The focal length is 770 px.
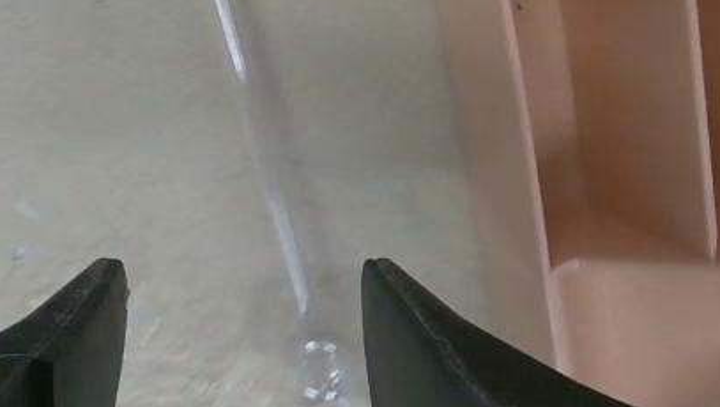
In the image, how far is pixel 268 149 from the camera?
21.1cm

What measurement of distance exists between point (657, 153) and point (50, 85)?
0.487 ft

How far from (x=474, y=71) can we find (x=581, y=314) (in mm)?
69

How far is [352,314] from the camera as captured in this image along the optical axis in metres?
0.230

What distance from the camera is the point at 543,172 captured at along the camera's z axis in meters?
0.220

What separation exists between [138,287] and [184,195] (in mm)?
30

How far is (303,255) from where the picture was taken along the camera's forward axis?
22.1cm

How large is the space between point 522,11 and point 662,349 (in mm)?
102

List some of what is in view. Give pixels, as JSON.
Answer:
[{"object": "thin clear glass tube", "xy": [237, 43]}]

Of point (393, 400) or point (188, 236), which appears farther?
point (188, 236)

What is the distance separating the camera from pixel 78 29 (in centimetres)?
19.0

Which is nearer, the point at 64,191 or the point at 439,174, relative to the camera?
the point at 64,191

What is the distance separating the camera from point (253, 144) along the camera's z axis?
209 millimetres

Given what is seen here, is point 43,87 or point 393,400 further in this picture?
point 43,87

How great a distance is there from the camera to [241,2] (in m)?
0.199

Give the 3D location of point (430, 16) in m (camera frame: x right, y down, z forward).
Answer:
(0.018, -0.051, 0.214)

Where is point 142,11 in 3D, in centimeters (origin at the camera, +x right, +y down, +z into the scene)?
(-5.7, -5.0, 19.3)

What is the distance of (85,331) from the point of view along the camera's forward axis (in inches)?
4.12
